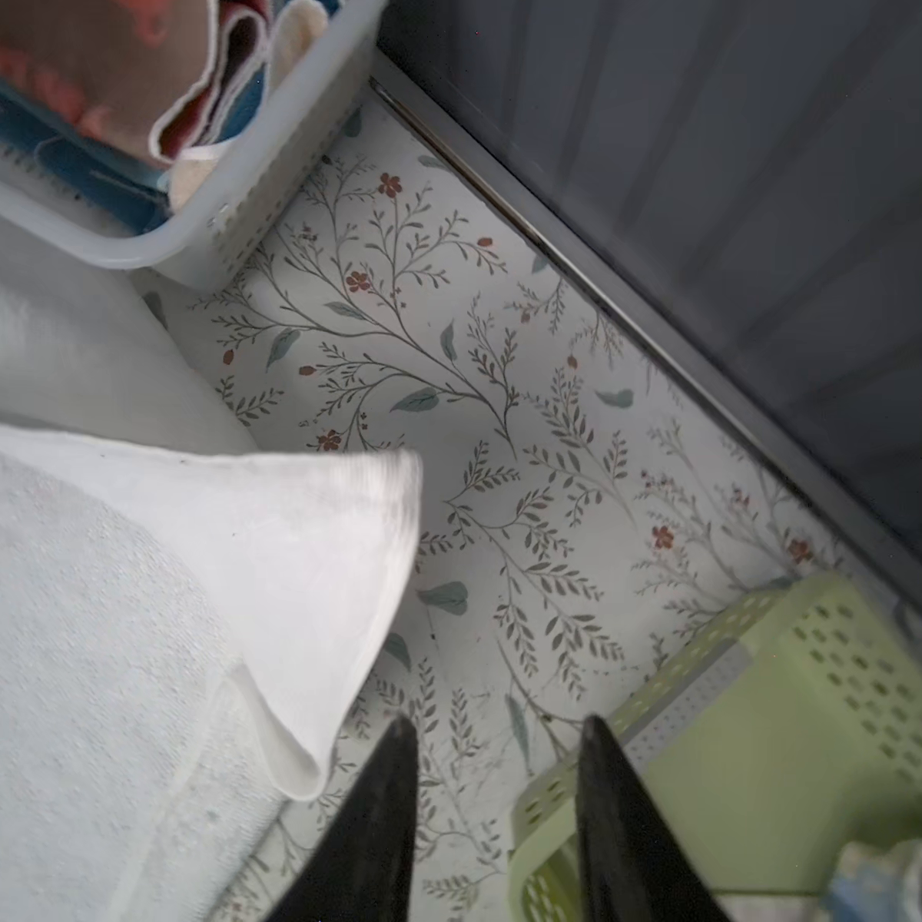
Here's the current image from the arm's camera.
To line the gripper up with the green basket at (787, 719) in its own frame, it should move 0.175 m to the right and 0.189 m down.
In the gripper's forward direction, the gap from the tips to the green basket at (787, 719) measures 0.146 m.
